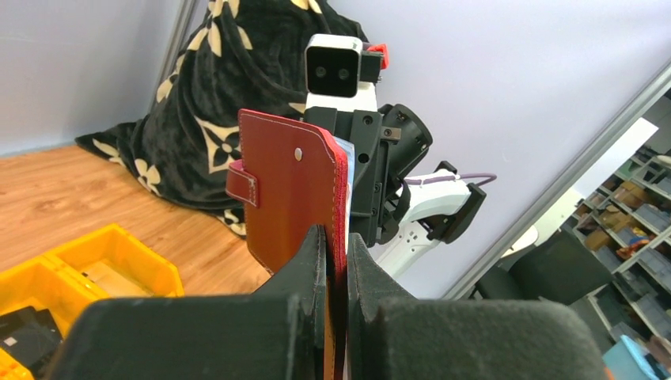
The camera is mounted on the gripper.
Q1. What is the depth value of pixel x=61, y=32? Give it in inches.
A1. I'd say 26.1 in.

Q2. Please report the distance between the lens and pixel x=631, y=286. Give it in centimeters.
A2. The depth is 429.3 cm.

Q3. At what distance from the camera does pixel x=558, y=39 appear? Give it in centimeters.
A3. It's about 70.1 cm away.

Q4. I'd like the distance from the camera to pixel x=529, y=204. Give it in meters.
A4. The depth is 0.827 m.

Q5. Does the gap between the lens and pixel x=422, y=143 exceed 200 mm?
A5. Yes.

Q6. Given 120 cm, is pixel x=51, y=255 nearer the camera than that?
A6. Yes.

